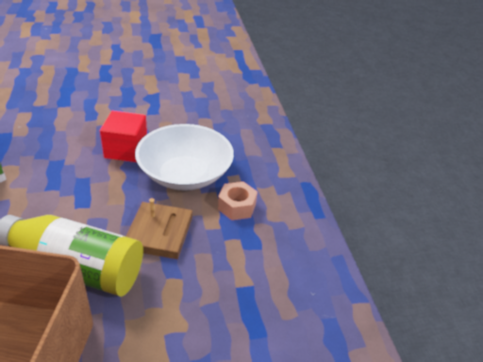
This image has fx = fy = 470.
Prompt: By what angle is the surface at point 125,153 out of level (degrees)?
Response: 90

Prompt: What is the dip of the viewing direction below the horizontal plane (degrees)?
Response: 41

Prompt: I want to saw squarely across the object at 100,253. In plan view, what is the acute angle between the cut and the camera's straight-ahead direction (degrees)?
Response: 17

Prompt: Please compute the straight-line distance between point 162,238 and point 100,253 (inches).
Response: 3

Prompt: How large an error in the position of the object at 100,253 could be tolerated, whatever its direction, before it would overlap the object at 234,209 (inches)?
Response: 4

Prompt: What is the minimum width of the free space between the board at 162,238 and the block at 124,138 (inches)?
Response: 3

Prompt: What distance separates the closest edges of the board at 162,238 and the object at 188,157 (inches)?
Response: 1

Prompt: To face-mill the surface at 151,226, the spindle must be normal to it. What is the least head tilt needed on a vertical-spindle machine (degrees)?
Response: 0

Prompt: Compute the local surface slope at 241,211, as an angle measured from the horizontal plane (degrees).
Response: 89

